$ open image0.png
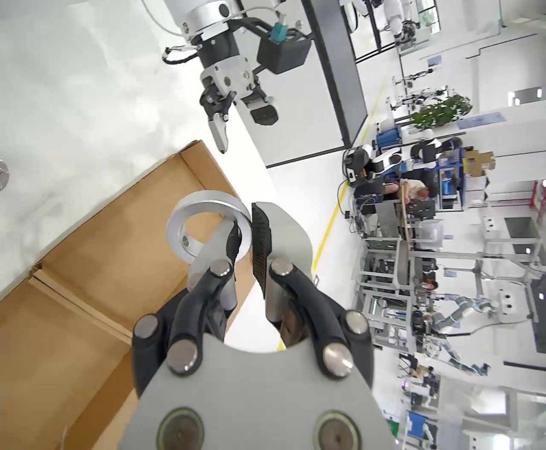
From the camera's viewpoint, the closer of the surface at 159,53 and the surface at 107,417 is the surface at 107,417.
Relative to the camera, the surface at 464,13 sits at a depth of 3.56 m.
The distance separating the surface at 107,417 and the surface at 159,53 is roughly 0.64 m.
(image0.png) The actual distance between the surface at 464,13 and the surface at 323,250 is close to 5.87 m.
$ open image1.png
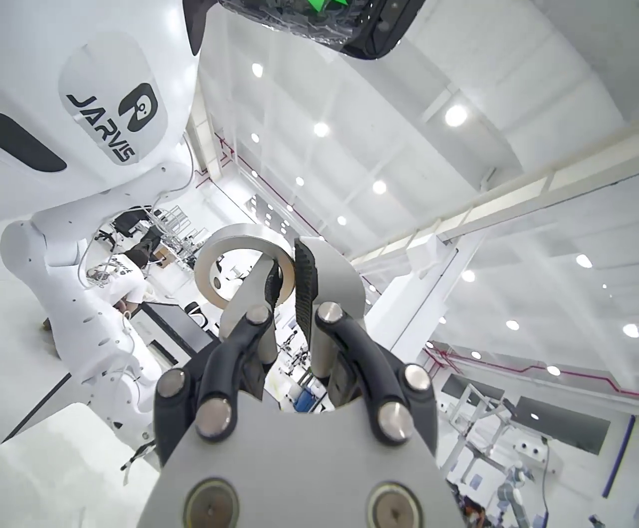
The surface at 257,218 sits 7.28 m from the camera.
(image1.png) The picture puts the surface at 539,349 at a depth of 4.35 m.
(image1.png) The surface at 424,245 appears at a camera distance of 3.68 m.
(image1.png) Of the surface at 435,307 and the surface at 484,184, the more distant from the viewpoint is the surface at 435,307.
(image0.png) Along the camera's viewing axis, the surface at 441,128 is 3.69 m out.
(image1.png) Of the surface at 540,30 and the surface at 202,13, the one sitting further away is the surface at 540,30.
